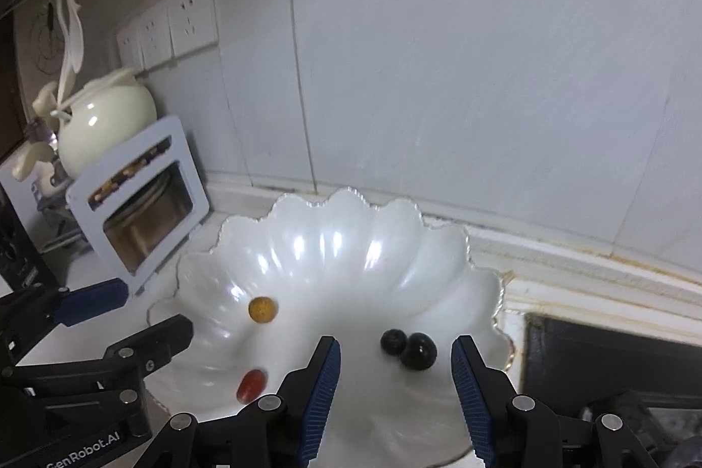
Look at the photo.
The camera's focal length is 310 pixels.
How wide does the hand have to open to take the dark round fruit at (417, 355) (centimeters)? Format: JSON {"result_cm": 2.5}
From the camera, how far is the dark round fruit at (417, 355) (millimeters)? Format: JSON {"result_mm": 225}
